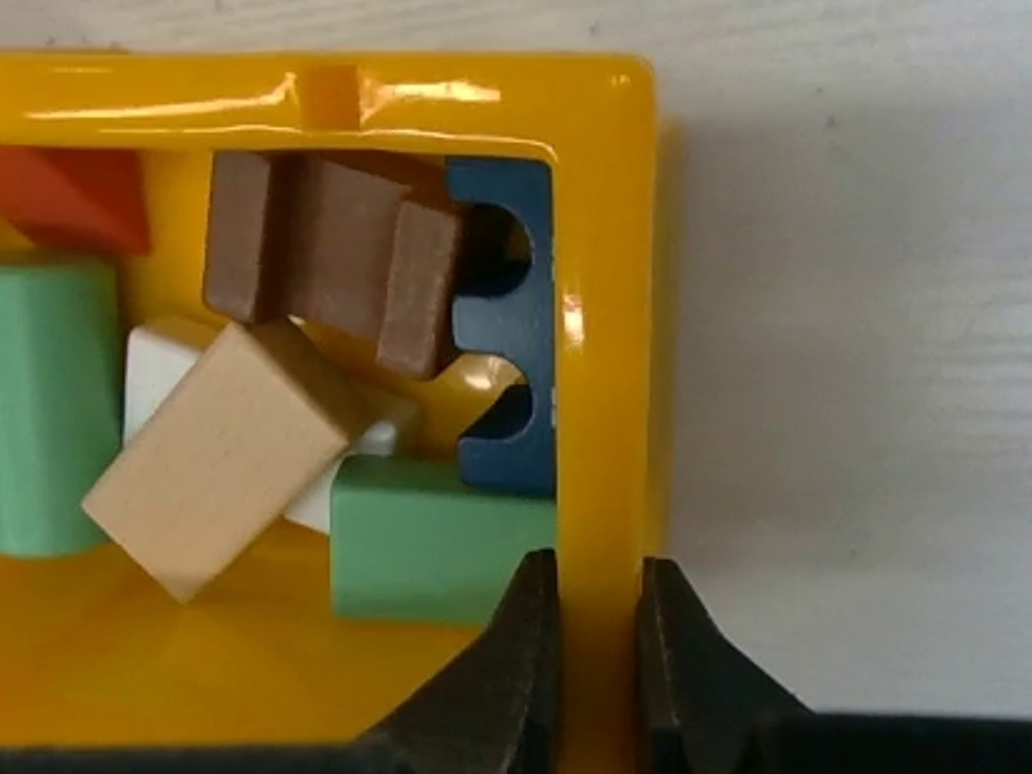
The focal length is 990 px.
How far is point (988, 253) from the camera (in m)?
0.17
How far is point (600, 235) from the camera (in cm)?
11.2
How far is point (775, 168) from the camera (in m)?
0.17
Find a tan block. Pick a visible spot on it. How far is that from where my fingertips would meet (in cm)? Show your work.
Where the fingertips would meet: at (605, 558), depth ≈ 14.9 cm
Tan block: at (216, 458), depth ≈ 18.8 cm
Ahead = object depth - fingertip depth = 18.8 - 14.9 = 3.9 cm
Right of the fingertips ≈ -7.5 cm
Down from the fingertips ≈ -1.4 cm
Distance = √(ahead² + right² + down²) = √(3.9² + (-7.5)² + (-1.4)²) = 8.6 cm
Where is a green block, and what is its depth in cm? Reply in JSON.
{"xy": [421, 538], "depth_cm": 18.6}
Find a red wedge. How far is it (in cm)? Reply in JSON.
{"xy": [46, 195], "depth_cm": 18.1}
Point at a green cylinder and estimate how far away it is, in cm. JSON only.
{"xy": [33, 400], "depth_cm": 18.7}
